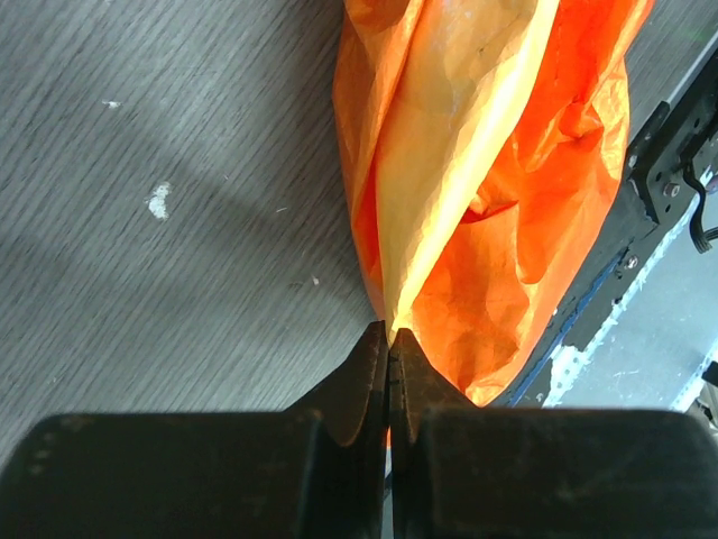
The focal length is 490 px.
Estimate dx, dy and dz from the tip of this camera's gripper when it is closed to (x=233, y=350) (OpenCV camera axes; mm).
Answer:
(-52, 10, 26)

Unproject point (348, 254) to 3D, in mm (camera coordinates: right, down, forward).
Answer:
(-4, -6, 185)

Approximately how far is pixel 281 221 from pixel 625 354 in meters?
0.366

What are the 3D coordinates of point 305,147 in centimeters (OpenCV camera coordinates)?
(-1.7, -3.9, 15.6)

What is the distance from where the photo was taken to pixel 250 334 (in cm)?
17.6

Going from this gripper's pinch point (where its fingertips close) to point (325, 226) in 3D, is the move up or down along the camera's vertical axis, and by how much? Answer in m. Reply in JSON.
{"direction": "up", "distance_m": 0.034}

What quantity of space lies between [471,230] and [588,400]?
12.56 inches

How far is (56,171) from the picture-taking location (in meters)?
0.122

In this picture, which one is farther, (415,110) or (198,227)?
(198,227)

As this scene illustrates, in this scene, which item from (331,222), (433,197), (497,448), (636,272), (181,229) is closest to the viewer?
(497,448)

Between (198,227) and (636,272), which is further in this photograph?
(636,272)

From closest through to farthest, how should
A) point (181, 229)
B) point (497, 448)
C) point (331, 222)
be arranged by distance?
point (497, 448), point (181, 229), point (331, 222)

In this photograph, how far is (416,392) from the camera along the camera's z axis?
88mm

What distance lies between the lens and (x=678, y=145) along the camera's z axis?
0.919ft

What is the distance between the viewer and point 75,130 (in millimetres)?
121

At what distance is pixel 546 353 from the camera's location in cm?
31.7

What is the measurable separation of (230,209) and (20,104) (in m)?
0.056

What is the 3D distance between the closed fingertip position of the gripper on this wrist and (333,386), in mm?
58

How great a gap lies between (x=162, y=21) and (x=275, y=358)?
11.7cm

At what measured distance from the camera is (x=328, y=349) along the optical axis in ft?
0.664

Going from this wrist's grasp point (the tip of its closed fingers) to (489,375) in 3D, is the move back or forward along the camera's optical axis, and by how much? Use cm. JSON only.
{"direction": "forward", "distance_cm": 2.0}

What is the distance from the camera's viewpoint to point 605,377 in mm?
402

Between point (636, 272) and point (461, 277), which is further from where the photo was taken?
point (636, 272)

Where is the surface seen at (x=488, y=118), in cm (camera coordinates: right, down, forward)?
(2.9, -3.4, 10.7)

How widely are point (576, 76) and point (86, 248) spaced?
0.155 meters

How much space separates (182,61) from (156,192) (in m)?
0.035

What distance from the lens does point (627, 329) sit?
383 millimetres
